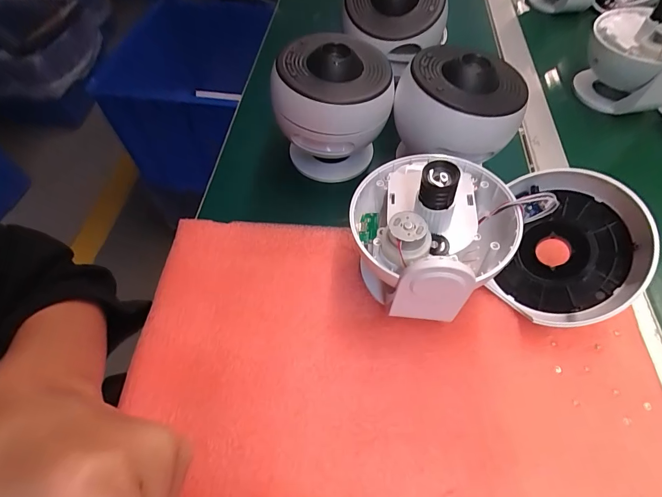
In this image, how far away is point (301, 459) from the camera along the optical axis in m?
0.248

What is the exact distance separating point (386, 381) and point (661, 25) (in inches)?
18.48

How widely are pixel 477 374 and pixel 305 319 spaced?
0.462 ft

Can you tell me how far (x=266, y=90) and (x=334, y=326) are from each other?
1.017 ft

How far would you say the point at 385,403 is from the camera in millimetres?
271

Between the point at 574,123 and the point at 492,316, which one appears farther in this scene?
the point at 574,123

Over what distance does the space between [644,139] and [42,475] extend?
65.1 centimetres

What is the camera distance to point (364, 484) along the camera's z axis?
24.0cm

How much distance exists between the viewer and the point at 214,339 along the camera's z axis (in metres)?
0.296

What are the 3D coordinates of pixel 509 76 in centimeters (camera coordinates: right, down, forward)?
(15.2, -14.6, 31.3)

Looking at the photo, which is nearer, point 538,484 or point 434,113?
point 538,484

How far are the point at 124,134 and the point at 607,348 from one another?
950 millimetres

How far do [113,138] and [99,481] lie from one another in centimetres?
154.4

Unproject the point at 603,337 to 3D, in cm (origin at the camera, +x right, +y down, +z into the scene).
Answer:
(21.5, 7.0, 29.0)

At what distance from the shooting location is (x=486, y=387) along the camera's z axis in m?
0.274

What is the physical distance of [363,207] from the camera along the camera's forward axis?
29.2cm

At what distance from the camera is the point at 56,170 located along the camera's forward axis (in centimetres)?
147.8

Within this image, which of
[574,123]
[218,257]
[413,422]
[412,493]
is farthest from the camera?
[574,123]

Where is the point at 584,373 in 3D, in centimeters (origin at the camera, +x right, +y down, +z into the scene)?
(19.2, 9.4, 27.8)

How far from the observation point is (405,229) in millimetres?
230

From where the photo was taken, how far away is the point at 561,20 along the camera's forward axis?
23.98 inches

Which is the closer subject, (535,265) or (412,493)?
(412,493)

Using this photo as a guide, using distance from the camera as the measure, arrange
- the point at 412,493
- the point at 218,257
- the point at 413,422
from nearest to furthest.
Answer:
the point at 412,493
the point at 413,422
the point at 218,257
